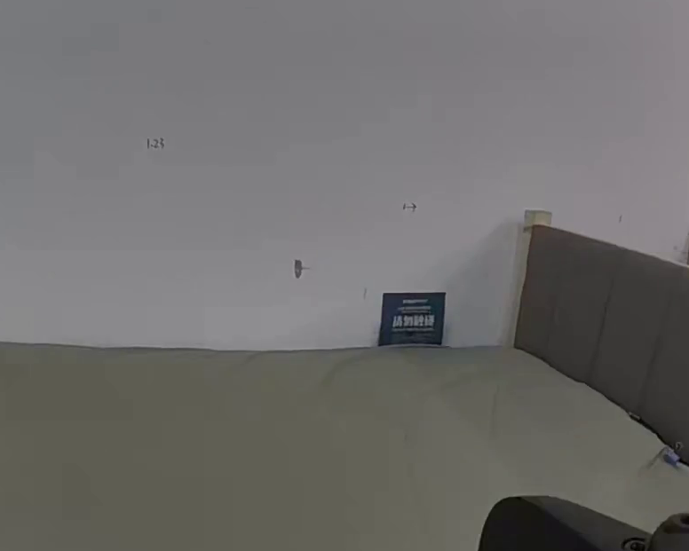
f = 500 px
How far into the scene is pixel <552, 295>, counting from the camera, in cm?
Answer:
Looks like 113 cm.
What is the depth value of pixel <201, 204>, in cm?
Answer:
About 107 cm from the camera.
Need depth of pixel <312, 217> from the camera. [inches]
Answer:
Approximately 45 in.
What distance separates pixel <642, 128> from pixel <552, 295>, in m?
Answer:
About 0.72 m, straight-line.
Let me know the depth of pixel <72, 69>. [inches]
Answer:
Pixel <72, 69> sits about 36 in away.
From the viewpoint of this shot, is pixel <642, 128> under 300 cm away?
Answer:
yes
